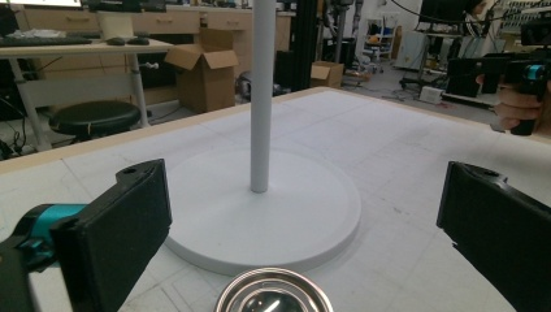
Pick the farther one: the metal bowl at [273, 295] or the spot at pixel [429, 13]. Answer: the spot at pixel [429, 13]
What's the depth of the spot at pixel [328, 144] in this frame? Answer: 17 in
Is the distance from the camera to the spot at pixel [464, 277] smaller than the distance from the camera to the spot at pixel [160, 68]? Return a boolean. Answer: true
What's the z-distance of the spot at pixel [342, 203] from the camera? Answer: 11 in
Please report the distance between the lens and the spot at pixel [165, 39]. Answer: 101 in
